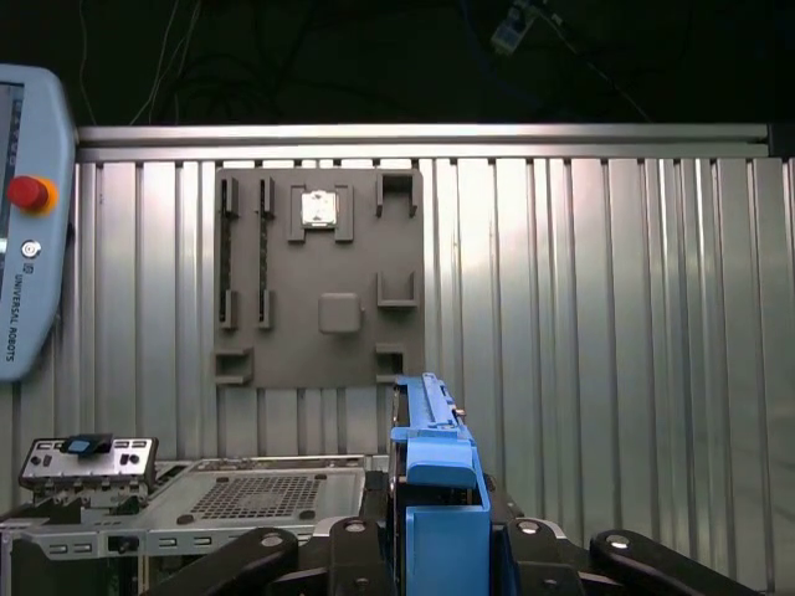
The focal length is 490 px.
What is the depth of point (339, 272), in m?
0.489
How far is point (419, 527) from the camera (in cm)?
11.6
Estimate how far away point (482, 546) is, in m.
0.115
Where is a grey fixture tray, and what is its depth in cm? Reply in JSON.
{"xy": [317, 279], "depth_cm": 48.7}
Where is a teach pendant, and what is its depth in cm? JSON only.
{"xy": [31, 224], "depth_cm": 45.0}
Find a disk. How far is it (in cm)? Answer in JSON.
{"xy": [431, 477], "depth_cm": 11.8}
